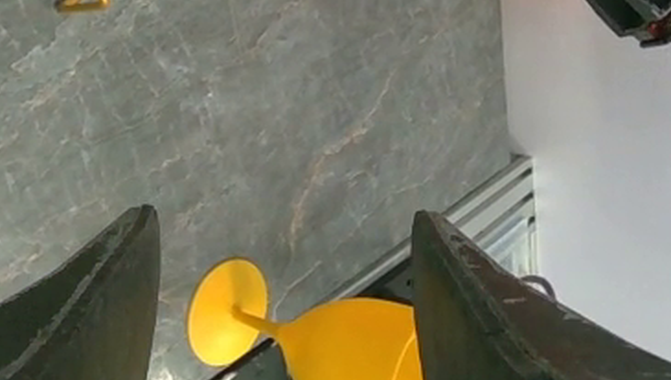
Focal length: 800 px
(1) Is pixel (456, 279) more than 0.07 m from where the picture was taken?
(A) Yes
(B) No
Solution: (A)
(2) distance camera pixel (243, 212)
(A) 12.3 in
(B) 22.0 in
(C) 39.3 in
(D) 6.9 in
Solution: (B)
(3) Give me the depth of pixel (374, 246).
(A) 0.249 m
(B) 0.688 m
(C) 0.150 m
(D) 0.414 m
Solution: (B)
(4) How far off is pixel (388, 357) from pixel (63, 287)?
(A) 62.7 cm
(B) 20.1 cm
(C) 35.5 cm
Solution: (C)
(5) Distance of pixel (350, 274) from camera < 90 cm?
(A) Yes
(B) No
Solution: (A)
